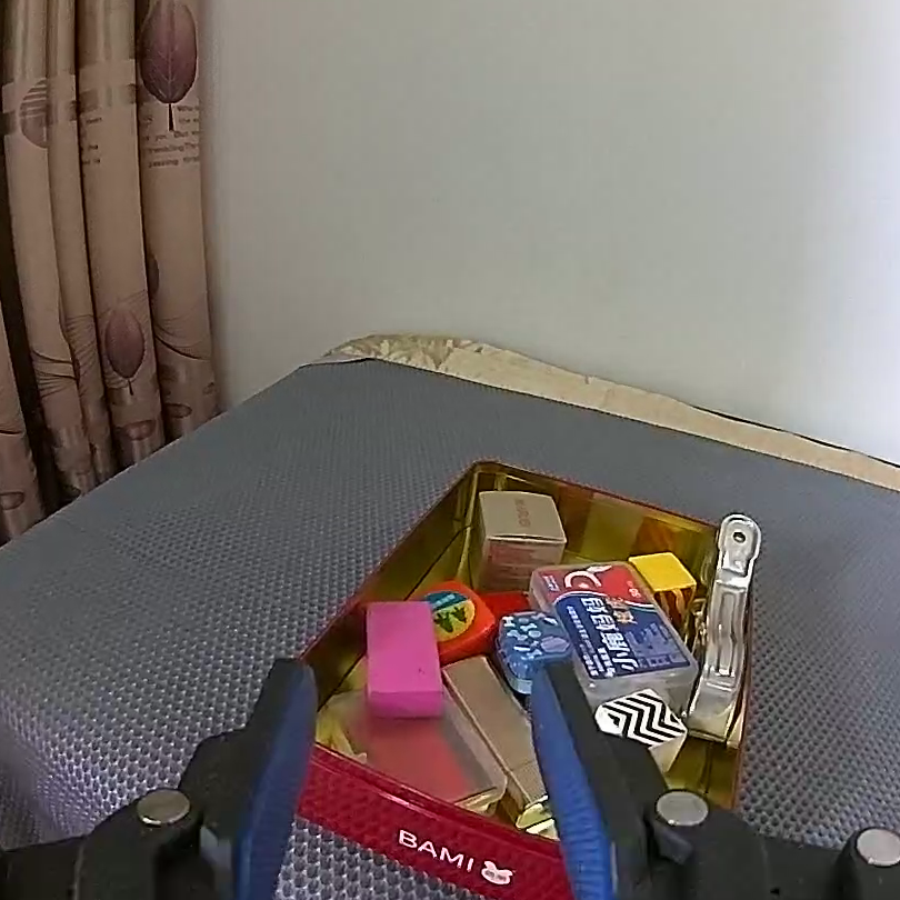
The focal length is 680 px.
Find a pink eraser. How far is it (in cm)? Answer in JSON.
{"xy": [402, 658], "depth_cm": 28.4}
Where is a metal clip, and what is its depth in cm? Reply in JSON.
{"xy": [725, 639], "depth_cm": 30.2}
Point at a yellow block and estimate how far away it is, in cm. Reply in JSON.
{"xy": [661, 575], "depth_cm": 36.4}
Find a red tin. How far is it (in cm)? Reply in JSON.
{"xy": [433, 828], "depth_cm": 22.0}
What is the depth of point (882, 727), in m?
0.294
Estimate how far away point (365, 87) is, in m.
0.668
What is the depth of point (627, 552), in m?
0.406
